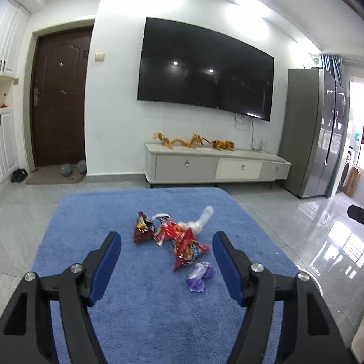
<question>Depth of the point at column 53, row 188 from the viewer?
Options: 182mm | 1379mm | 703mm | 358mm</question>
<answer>1379mm</answer>
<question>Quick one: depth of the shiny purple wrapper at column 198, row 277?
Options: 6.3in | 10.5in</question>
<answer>10.5in</answer>
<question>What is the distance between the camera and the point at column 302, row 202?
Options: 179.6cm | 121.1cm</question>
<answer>179.6cm</answer>
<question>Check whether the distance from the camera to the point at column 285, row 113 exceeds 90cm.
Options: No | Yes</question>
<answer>Yes</answer>
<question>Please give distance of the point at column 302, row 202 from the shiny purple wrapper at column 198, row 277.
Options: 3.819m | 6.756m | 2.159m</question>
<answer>2.159m</answer>
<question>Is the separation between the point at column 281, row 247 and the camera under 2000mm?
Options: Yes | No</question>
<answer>Yes</answer>
